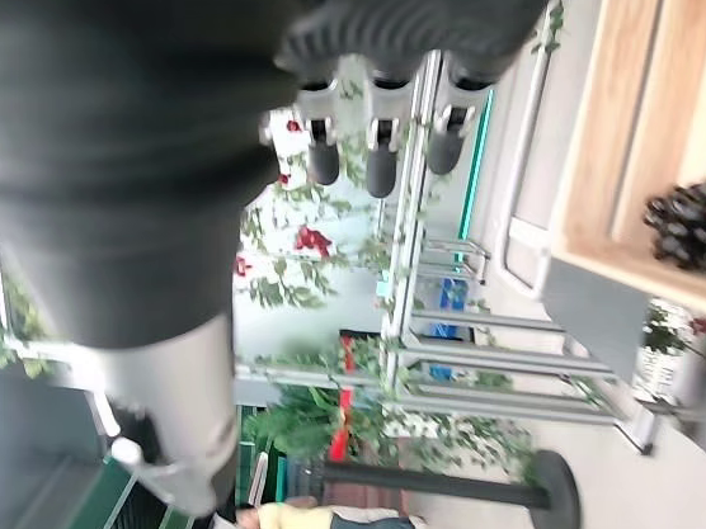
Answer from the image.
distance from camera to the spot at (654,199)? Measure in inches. 15.3 in
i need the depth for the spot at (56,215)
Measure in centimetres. 4.8 cm
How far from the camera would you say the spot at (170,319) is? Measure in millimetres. 59 mm
